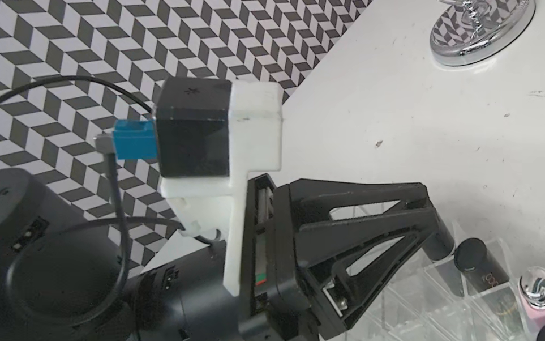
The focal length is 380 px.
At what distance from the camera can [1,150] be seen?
2.099ft

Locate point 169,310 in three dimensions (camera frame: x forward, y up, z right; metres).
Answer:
(0.228, -0.066, -0.047)

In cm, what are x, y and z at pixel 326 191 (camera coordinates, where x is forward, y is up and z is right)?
(22.8, -1.2, 3.3)

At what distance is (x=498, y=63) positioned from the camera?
0.363 meters

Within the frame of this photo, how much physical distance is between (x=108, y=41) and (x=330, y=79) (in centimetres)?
32.0

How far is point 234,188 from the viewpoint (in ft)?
0.605

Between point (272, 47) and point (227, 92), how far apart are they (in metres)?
0.610

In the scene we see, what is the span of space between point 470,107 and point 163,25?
0.509 meters

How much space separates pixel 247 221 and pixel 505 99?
27.5cm

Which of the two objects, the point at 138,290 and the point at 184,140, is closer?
the point at 184,140

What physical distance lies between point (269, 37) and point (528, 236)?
2.009 ft

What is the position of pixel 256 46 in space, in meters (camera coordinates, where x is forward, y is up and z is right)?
(0.743, 0.215, -0.025)

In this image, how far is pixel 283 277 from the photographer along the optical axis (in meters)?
0.190

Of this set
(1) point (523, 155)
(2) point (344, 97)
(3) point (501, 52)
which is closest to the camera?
(1) point (523, 155)

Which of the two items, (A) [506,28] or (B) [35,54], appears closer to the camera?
(A) [506,28]

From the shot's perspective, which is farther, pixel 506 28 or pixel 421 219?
pixel 506 28

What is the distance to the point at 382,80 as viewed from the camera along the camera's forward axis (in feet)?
1.677

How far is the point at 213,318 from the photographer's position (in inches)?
8.82

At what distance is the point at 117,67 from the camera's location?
0.665m

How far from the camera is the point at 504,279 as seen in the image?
19.1 centimetres

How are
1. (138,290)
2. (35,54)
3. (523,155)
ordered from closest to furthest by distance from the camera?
(138,290), (523,155), (35,54)

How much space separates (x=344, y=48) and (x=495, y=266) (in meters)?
0.548

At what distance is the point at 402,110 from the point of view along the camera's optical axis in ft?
1.437
